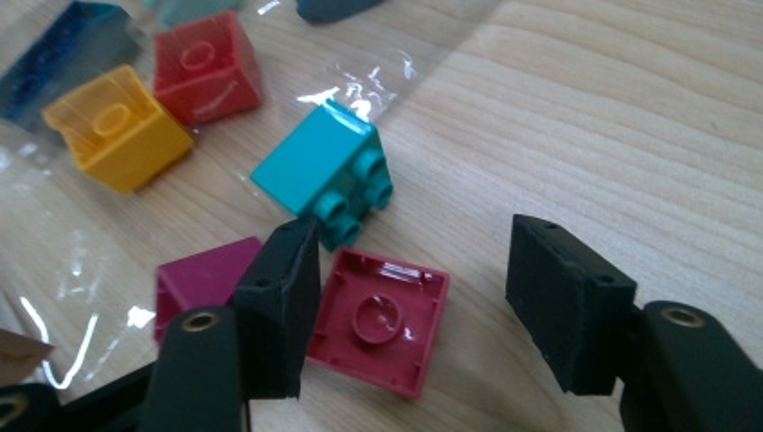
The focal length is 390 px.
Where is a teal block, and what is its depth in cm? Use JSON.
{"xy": [321, 175], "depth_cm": 9.9}
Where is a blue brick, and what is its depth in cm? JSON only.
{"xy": [85, 44], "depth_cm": 16.5}
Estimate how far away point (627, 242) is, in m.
0.11
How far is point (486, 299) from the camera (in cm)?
11.1
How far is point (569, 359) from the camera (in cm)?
7.0
